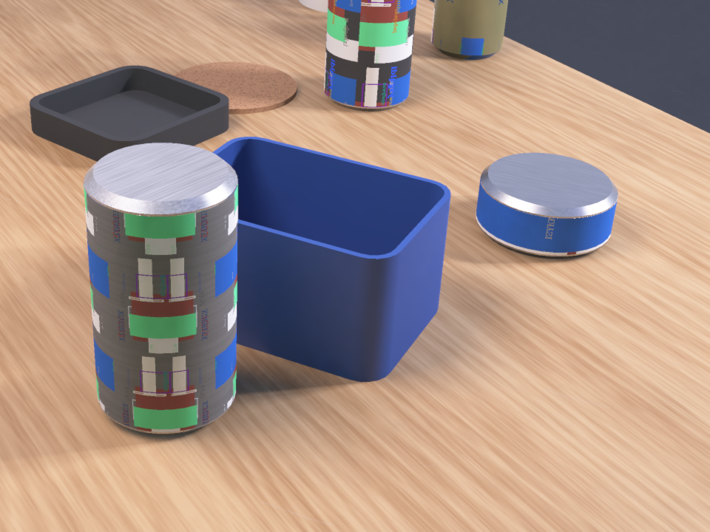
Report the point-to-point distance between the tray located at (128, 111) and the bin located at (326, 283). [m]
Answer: Approximately 0.346 metres.
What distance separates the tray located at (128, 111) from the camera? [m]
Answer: Its depth is about 0.858 metres.
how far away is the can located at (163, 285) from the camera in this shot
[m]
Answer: I'd say 0.500 metres.
